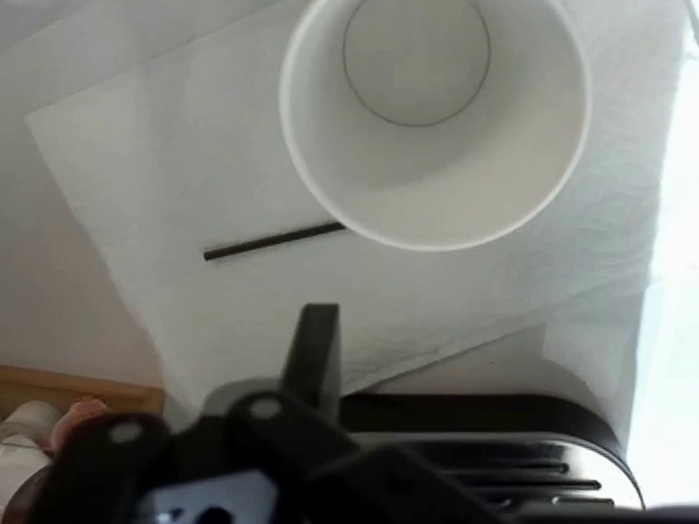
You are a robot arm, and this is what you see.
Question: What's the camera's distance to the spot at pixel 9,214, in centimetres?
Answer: 37cm

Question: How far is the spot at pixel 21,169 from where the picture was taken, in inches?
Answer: 14in

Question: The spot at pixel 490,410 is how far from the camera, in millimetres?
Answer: 381mm

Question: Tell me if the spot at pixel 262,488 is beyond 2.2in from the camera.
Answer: Yes

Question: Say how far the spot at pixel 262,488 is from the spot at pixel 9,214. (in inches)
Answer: 12in

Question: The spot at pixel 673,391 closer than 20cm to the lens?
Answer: No

